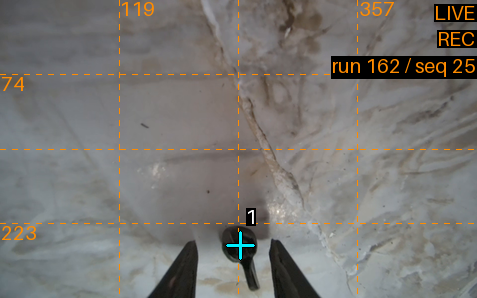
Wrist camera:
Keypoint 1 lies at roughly 9.5 cm from the camera.
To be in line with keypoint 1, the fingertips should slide 0.4 cm right.
